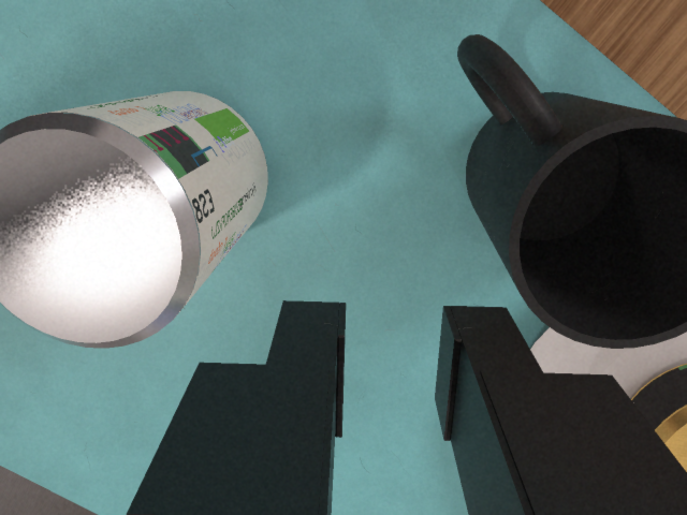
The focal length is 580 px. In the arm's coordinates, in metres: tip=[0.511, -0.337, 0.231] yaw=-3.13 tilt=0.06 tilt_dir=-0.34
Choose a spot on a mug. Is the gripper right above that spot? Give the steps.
Mug: at (586, 207)
Where the gripper would land: (391, 192)
Gap right in the picture ~ 0.088 m
Gap up in the picture ~ -0.002 m
Picture right, in the arm's axes = (cos(yaw), sin(yaw)) = (cos(-3.13), sin(-3.13)) = (-1.000, -0.012)
Picture up, in the arm's axes = (-sin(yaw), cos(yaw)) = (0.012, -1.000)
Move = gap right * picture right + gap up * picture up = 0.088 * (-1.000, -0.012) + (-0.002) * (0.012, -1.000) = (-0.088, 0.001) m
Target = tip + move = (0.511, -0.337) + (-0.088, 0.001) = (0.423, -0.336) m
Length of the move = sqrt((-0.088)**2 + 0.001**2) = 0.088 m
Lined up (within 0.02 m)? 0.088 >= 0.02, so no
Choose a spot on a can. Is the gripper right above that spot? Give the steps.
Can: at (121, 212)
Where the gripper would land: (391, 192)
Gap right in the picture ~ -0.078 m
Gap up in the picture ~ 0.016 m, ignoring height (the point only appears below the landing spot because of the viewpoint)
Picture right, in the arm's axes = (cos(yaw), sin(yaw)) = (cos(-3.13), sin(-3.13)) = (-1.000, -0.012)
Picture up, in the arm's axes = (-sin(yaw), cos(yaw)) = (0.012, -1.000)
Move = gap right * picture right + gap up * picture up = -0.078 * (-1.000, -0.012) + 0.016 * (0.012, -1.000) = (0.078, -0.015) m
Target = tip + move = (0.511, -0.337) + (0.078, -0.015) = (0.589, -0.352) m
Length of the move = sqrt(0.078**2 + (-0.015)**2) = 0.079 m
Lined up (within 0.02 m)? 0.079 >= 0.02, so no
